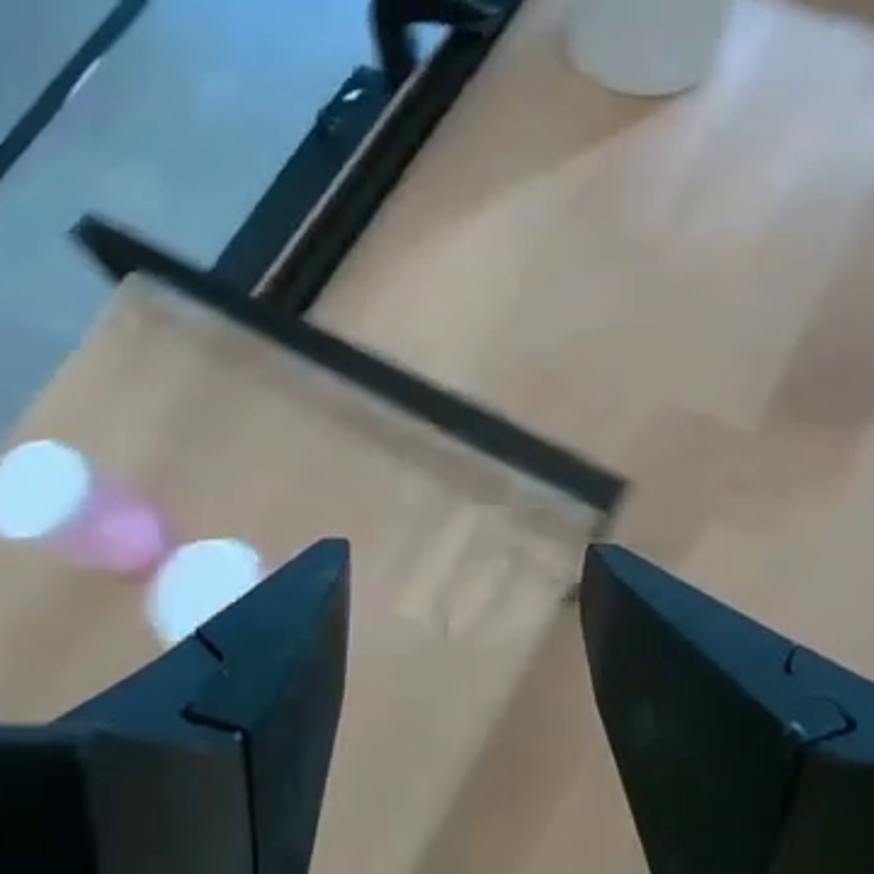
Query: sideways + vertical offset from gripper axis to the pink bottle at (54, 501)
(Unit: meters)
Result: left by 0.099 meters, down by 0.028 meters
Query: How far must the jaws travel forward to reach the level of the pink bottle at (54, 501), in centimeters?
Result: 8.9 centimeters
